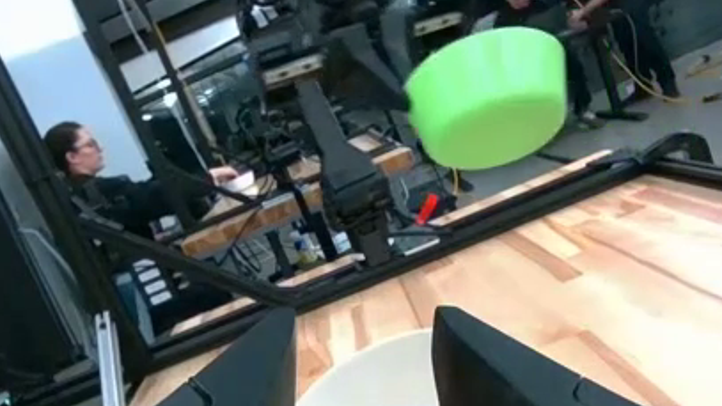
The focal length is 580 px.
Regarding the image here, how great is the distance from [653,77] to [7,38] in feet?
13.324

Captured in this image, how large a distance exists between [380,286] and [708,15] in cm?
426.0

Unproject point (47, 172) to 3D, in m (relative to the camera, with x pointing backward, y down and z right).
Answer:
(-0.715, -0.039, -0.402)

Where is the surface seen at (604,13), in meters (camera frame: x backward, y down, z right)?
(-3.988, -1.237, 1.582)

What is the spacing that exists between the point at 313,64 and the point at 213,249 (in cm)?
130.9

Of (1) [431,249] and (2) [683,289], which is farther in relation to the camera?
(1) [431,249]

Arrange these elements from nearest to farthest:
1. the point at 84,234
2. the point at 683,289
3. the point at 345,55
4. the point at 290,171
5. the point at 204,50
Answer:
the point at 345,55
the point at 683,289
the point at 84,234
the point at 290,171
the point at 204,50

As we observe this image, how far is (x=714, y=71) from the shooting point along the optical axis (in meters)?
4.105

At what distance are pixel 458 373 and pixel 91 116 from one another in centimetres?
364.3

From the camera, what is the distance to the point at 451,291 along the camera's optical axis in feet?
2.158

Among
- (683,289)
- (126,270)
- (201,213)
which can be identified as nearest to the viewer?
(683,289)

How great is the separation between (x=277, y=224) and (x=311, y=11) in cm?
127.2

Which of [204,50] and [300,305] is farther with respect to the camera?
[204,50]

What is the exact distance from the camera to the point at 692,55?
4146mm

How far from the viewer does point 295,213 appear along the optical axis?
5.591ft

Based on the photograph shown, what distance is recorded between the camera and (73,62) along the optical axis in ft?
10.796

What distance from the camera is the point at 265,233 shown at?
1705 millimetres

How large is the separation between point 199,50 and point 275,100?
3.462 meters

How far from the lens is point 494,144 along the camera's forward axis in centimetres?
38.7

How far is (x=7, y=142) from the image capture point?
69.9 cm

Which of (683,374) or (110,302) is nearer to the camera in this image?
(683,374)

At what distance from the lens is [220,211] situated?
6.270 ft

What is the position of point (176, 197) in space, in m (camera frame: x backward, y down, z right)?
(-2.247, -0.021, -0.731)
